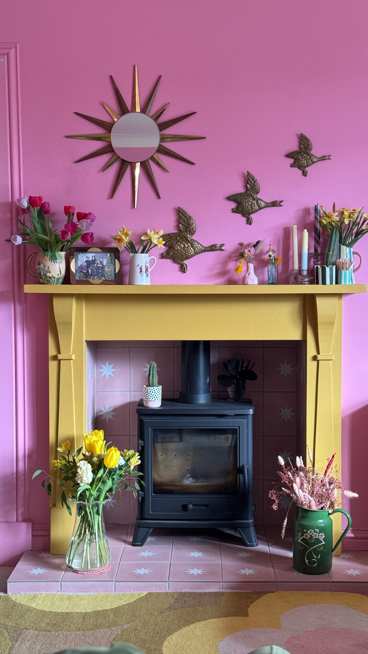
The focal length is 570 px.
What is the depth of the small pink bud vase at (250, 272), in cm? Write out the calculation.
Endpoints: (249, 262), (249, 284)
Actual size ~ 9.4 cm
Size in the image = 284 - 262 = 22 px
Depth = focal length * actual size / size in the image = 570 * 9.4 / 22 = 243.5 cm
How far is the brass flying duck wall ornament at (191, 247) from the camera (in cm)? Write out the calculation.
Endpoints: (177, 207), (223, 247)
Actual size ~ 26.4 cm
Size in the image = sqrt((223 - 177)**2 + (247 - 207)**2) = 61 px
Depth = focal length * actual size / size in the image = 570 * 26.4 / 61 = 246.7 cm
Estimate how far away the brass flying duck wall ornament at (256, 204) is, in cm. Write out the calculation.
Endpoints: (246, 175), (282, 205)
Actual size ~ 20.6 cm
Size in the image = sqrt((282 - 246)**2 + (205 - 175)**2) = 47 px
Depth = focal length * actual size / size in the image = 570 * 20.6 / 47 = 249.8 cm
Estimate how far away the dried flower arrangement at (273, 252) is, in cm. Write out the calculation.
Endpoints: (269, 244), (281, 261)
Actual size ~ 9.1 cm
Size in the image = sqrt((281 - 269)**2 + (261 - 244)**2) = 21 px
Depth = focal length * actual size / size in the image = 570 * 9.1 / 21 = 247.0 cm
